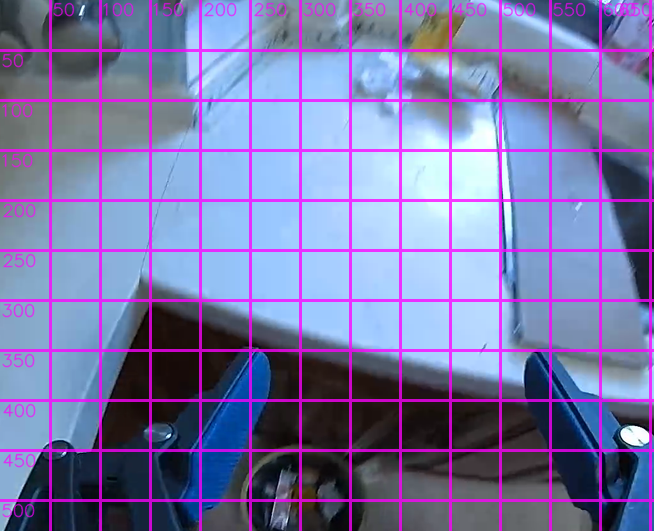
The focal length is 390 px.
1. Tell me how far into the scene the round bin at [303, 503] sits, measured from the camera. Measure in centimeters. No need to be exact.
Somewhere near 77 cm.
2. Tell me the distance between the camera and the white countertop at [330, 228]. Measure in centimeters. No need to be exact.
34 cm.
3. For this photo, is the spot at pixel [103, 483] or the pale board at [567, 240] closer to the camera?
The spot at pixel [103, 483], by the look of it.
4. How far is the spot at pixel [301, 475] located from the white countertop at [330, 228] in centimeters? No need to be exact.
approx 69 cm
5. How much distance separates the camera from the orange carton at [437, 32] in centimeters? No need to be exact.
It's about 47 cm away.
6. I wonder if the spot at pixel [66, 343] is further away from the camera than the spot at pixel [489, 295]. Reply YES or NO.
NO
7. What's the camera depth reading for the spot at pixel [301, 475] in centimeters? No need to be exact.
Roughly 81 cm.
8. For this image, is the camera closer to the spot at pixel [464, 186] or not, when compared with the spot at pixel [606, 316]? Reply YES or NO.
NO
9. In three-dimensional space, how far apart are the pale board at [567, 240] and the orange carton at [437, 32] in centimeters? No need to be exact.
My estimate is 34 cm.
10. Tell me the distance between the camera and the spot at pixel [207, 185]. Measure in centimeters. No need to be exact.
Maybe 35 cm.
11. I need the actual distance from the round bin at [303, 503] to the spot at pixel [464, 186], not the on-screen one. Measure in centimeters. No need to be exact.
It comes to 75 cm.
